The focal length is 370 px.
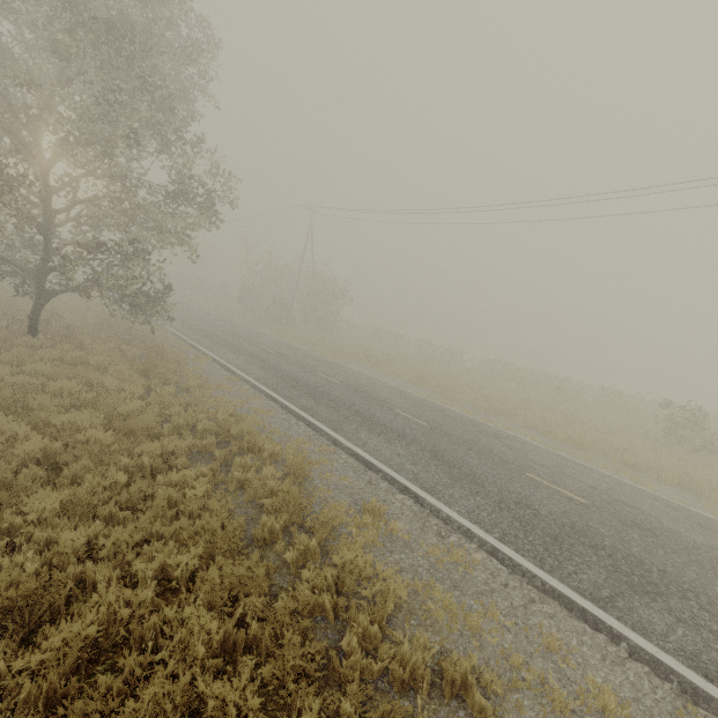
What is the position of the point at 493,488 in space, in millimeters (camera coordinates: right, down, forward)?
(3146, 3034, 8594)

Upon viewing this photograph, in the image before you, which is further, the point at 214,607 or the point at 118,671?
the point at 214,607

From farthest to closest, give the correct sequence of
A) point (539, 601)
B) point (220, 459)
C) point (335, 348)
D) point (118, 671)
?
point (335, 348) → point (220, 459) → point (539, 601) → point (118, 671)

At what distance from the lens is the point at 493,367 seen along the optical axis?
2808cm

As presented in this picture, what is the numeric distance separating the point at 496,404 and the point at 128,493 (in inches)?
639

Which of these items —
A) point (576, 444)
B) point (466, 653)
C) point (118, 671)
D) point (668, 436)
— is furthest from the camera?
point (668, 436)

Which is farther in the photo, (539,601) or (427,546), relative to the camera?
(427,546)

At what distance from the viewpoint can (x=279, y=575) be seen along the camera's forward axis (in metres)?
5.22

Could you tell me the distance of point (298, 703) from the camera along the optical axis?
3.27m

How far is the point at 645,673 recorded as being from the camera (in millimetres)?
4633

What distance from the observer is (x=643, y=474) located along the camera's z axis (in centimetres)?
1259

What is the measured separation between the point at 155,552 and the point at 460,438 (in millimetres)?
8907

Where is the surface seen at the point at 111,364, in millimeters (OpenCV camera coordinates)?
(-8327, 206, 12578)

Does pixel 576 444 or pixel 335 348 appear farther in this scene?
pixel 335 348

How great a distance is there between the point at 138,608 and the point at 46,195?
1513 centimetres

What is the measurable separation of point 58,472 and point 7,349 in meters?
8.68

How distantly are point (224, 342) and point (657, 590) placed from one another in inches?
769

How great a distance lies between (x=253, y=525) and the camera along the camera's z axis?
20.2 feet

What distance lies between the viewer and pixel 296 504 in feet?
20.4

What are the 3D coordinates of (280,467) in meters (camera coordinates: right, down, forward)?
(-1.73, 2.41, 8.18)

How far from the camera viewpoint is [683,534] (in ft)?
26.4

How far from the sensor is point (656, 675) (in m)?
4.61

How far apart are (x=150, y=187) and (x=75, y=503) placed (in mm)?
10507
